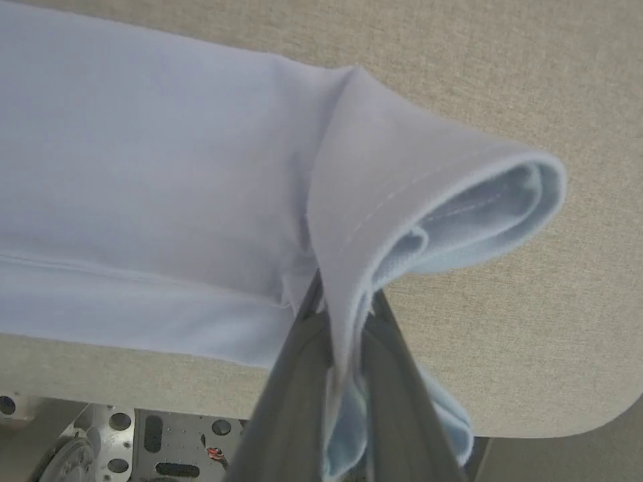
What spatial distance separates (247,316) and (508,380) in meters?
0.174

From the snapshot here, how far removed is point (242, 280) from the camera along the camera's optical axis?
17.5cm

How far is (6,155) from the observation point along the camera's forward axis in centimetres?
15.0

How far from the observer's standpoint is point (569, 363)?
0.216 metres

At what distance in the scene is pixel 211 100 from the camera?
154 millimetres

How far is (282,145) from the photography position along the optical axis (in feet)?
0.528

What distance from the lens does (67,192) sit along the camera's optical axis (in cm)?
15.6

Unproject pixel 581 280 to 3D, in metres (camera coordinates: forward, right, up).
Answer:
(0.205, 0.170, -0.026)

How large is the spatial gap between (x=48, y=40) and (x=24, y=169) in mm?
58

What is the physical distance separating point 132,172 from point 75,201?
3.1 cm

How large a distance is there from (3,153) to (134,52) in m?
0.076

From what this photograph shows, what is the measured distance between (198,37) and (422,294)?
17.6cm

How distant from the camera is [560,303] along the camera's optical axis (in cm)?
20.7

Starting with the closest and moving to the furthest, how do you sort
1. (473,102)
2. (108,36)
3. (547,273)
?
(108,36)
(473,102)
(547,273)

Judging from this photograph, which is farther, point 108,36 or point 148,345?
point 148,345

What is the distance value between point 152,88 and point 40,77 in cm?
4.8

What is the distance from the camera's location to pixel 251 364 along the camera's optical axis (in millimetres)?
186

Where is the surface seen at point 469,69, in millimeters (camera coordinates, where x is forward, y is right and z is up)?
(163, 76, 87)

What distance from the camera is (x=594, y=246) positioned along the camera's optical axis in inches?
7.92

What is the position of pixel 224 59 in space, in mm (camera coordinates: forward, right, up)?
(149, -44, 82)

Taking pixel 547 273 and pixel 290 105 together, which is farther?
pixel 547 273

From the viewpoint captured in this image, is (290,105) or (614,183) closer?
(290,105)

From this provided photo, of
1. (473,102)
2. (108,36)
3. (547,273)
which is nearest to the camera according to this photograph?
(108,36)
